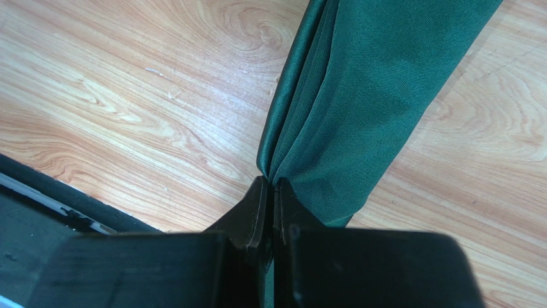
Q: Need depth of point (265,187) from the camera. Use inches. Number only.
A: 5.0
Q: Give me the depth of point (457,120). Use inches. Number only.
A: 6.1
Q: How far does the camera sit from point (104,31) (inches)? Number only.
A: 7.1
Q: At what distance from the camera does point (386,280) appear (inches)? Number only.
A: 1.2
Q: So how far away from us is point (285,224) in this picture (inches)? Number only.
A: 3.3
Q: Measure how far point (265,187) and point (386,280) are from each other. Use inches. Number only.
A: 3.8
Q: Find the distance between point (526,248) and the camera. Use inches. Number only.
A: 6.7
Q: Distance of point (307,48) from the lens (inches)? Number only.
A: 5.9
